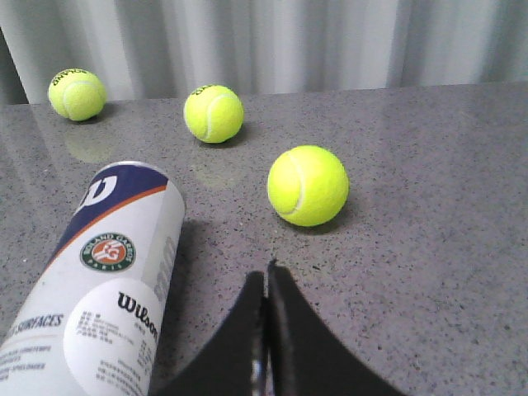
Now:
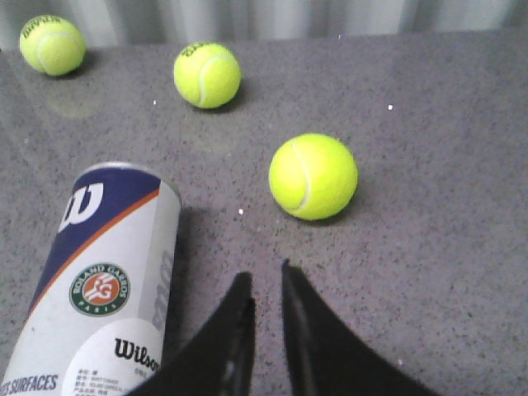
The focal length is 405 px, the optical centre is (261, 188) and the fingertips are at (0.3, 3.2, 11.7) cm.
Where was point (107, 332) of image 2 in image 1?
[112, 285]
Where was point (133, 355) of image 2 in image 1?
[134, 310]
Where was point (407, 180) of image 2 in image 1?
[397, 197]
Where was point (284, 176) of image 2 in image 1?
[280, 180]
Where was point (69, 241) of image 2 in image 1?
[83, 218]
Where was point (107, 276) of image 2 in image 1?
[116, 243]
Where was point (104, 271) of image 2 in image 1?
[113, 238]
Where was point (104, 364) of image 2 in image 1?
[107, 310]
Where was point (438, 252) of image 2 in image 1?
[428, 254]
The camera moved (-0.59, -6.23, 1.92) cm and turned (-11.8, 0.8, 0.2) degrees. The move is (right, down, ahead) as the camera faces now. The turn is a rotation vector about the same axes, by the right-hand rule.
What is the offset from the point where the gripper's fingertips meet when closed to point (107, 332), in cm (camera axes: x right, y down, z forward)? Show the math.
In image 1: (112, 285)
Lens distortion: small
With the camera's turn undone = (112, 285) rotated by (11.8, -0.8, -0.2) degrees = (110, 201)
Disparity in y = 201 - 332 = -131 px
Pixels from centre = 201 - 188 = 13 px
Depth = (focal length * move down - pixels from centre * move ahead) / disparity = (405 * (-6.23) - 13 * 1.92) / (-131) = (-2523.15 - 24.96) / (-131) = -2548.11 / (-131) = 19.5 cm
Right of the camera = (x - centre x) * depth / focal length = (107 - 261) * 19.5 / 405 = -7.4 cm
Down from the camera = (y - centre y) * depth / focal length = (332 - 188) * 19.5 / 405 = 6.9 cm
From the fingertips = (right, down, depth) - fingertips = (-7.4, 6.9, 19.5) - (0.3, 3.2, 11.7) = (-7.7, 3.7, 7.8) cm
Between the fingers? no
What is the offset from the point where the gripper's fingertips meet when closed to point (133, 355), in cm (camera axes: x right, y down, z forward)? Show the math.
In image 1: (134, 310)
Lens distortion: small
With the camera's turn undone = (134, 310) rotated by (11.8, -0.8, -0.2) degrees = (133, 224)
Disparity in y = 224 - 355 = -131 px
Pixels from centre = 224 - 188 = 36 px
Depth = (focal length * move down - pixels from centre * move ahead) / disparity = (405 * (-6.23) - 36 * 1.92) / (-131) = (-2523.15 - 69.12) / (-131) = -2592.27 / (-131) = 19.8 cm
Right of the camera = (x - centre x) * depth / focal length = (133 - 261) * 19.8 / 405 = -6.3 cm
Down from the camera = (y - centre y) * depth / focal length = (355 - 188) * 19.8 / 405 = 8.2 cm
From the fingertips = (right, down, depth) - fingertips = (-6.3, 8.2, 19.8) - (0.3, 3.2, 11.7) = (-6.6, 5.0, 8.1) cm
Between the fingers? no
